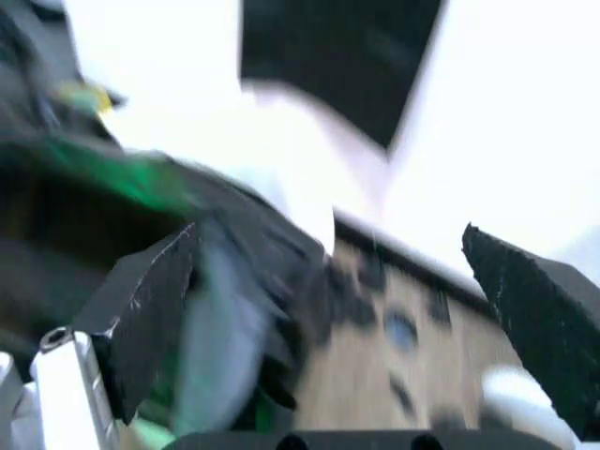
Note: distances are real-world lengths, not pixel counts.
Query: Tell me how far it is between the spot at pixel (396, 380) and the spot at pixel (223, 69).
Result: Measured in 3D, the distance from the spot at pixel (396, 380) to the spot at pixel (223, 69) is 53.9 cm.
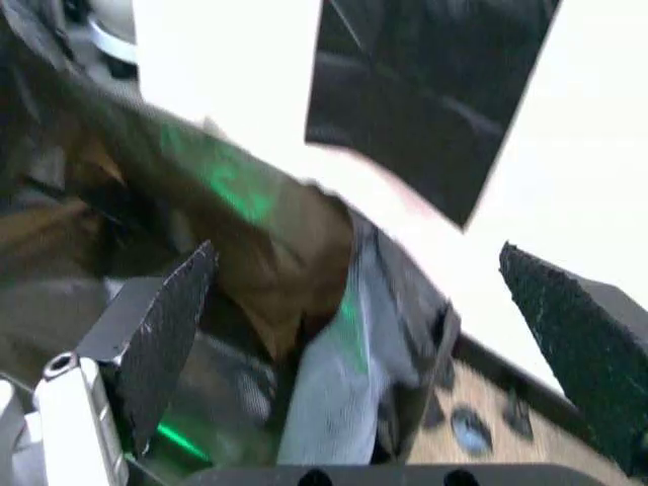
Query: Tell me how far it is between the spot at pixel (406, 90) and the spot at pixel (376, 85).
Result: Measured in 3D, the distance from the spot at pixel (406, 90) to the spot at pixel (376, 85) is 4.7 cm.
